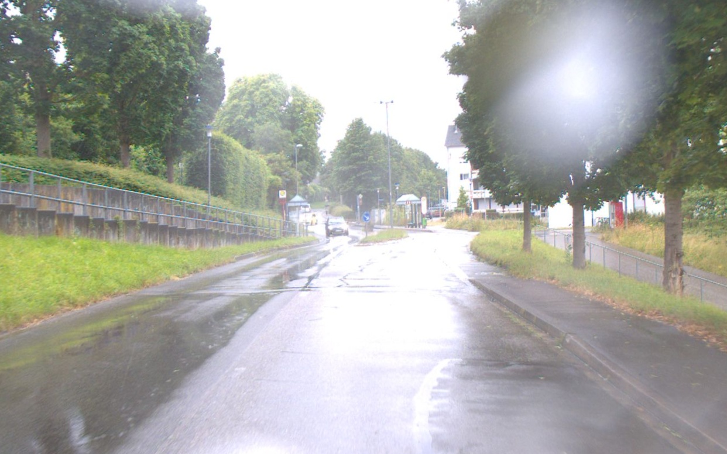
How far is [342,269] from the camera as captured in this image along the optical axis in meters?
24.4

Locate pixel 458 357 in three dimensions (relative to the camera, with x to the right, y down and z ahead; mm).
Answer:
(992, 1300, 9894)

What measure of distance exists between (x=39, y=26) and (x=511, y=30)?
15.1 metres

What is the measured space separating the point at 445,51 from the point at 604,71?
56.8 ft

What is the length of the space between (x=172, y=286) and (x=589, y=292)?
348 inches

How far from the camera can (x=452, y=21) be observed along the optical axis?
25.4 m

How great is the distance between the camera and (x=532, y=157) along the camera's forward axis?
26055 millimetres

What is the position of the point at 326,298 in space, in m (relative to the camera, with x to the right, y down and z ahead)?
(-0.65, 1.20, 16.64)

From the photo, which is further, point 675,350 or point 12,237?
point 12,237

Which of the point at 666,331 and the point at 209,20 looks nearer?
the point at 666,331

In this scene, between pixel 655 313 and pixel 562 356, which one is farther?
pixel 655 313

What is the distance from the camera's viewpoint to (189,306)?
15.7 metres

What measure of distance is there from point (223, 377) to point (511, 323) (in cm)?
520

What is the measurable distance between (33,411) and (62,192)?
20.9m

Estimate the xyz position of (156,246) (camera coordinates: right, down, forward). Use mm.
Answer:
(-6030, 519, 27724)

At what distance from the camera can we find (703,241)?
43.5 metres

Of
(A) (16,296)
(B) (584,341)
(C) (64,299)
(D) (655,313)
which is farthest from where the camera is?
(C) (64,299)

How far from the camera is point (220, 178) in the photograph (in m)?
54.1

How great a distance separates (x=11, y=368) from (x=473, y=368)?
7.08 meters

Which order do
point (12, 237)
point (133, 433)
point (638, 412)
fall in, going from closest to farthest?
point (133, 433), point (638, 412), point (12, 237)

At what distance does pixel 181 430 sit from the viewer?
21.7 feet

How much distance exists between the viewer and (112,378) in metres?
8.85

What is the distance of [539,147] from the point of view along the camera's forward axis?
83.3 feet
